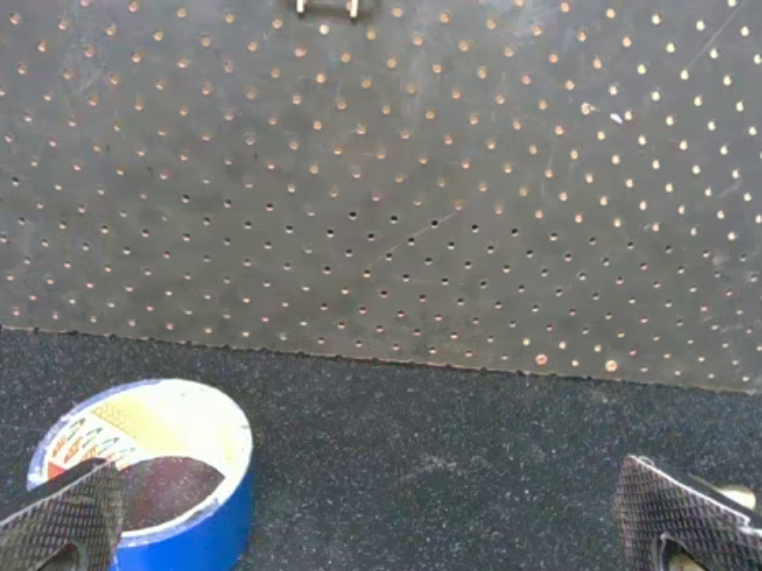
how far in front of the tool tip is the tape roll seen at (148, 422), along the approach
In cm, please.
13.6
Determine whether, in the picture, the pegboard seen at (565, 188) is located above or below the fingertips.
above
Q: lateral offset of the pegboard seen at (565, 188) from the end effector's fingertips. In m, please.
0.114 right
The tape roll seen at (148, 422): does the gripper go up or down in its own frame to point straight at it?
down
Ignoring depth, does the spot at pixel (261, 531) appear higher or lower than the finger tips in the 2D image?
lower
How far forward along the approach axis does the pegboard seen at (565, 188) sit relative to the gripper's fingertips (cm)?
25.1
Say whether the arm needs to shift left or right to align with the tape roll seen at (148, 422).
left
